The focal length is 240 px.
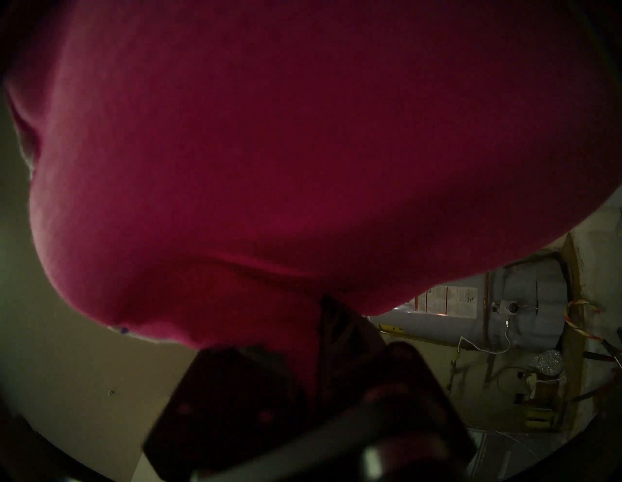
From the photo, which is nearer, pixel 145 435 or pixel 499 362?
pixel 499 362

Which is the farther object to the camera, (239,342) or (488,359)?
(488,359)

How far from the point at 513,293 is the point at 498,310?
0.13m

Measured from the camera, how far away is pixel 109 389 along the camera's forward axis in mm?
1359

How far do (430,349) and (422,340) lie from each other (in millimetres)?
123

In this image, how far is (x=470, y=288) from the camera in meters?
1.34

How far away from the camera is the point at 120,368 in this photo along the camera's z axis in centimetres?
144.2

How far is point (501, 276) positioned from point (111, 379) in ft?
8.80

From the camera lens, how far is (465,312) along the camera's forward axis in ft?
4.33

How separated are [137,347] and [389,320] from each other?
186.6 centimetres

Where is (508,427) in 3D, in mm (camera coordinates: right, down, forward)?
(1178, 1112, 1022)

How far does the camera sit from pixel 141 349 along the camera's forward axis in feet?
5.21

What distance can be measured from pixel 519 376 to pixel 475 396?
32.0cm

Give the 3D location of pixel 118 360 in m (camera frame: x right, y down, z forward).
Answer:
(-1.379, 0.876, 1.441)

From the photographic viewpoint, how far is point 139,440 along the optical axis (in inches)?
57.00

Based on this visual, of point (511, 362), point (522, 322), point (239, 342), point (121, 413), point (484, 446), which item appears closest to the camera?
point (239, 342)

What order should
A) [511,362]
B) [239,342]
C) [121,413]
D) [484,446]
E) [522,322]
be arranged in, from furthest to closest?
1. [121,413]
2. [511,362]
3. [522,322]
4. [484,446]
5. [239,342]

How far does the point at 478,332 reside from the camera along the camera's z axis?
4.190 feet

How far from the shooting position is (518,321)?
111.1 centimetres

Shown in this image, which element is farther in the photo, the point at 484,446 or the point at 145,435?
the point at 145,435

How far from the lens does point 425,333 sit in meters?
1.49

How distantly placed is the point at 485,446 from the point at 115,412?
2.33 meters

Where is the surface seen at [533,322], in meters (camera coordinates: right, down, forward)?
(1.214, 0.450, 1.056)
